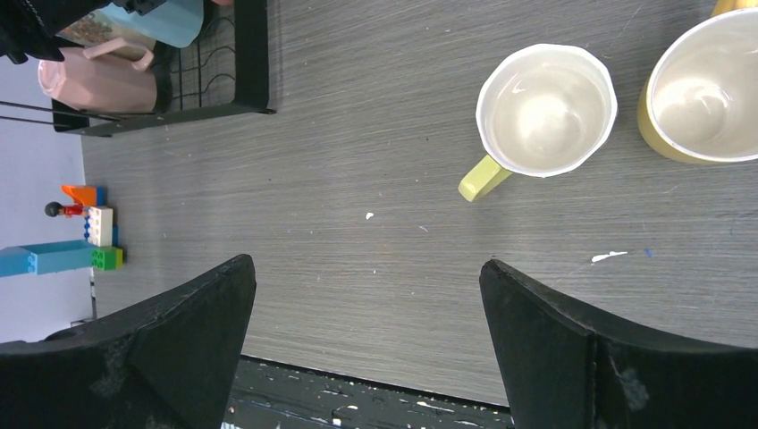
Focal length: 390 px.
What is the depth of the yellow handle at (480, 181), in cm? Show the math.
Actual size ~ 3.4 cm
Endpoints: (465, 197), (498, 164)
Size in pixels = sqrt((498 - 465)**2 + (197 - 164)**2) = 47 px
Depth = focal length * actual size / size in pixels = 390 * 3.4 / 47 = 28.2 cm
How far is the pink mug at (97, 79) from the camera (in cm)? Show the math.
Actual size ~ 8.0 cm
Endpoints: (97, 46), (97, 111)
Size in pixels = 111 - 46 = 65 px
Depth = focal length * actual size / size in pixels = 390 * 8.0 / 65 = 48.0 cm
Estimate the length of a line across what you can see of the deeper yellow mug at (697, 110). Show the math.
Actual size ~ 7.6 cm
Endpoints: (697, 25), (697, 163)
Size in pixels = 163 - 25 = 138 px
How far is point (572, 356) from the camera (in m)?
0.081
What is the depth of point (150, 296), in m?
0.633
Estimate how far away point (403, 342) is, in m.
0.424
